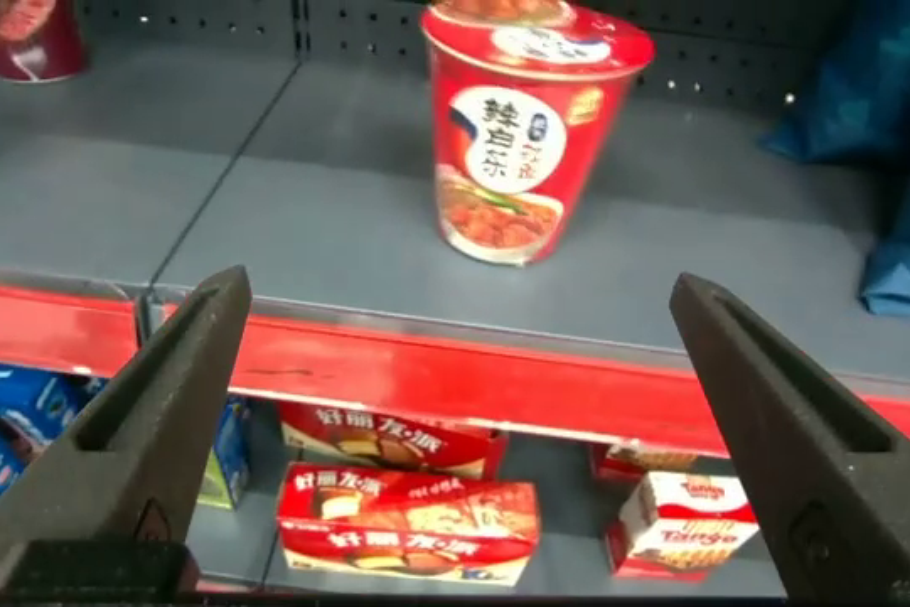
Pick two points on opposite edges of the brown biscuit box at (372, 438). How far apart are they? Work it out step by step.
Actual size: about 24.7 cm
Opposite edges: (284, 428), (501, 455)
Apparent size = sqrt((501 - 284)^2 + (455 - 428)^2) = 219 px
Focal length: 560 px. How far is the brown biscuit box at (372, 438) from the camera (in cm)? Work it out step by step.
Distance from the camera = focal length * actual size / apparent size = 560 * 24.7 / 219 = 63.2 cm
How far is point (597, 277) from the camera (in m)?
0.295
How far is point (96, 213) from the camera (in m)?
0.301
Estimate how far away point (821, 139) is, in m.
0.395
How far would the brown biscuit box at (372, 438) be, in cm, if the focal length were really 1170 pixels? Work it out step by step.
Distance from the camera = focal length * actual size / apparent size = 1170 * 24.7 / 219 = 132.0 cm
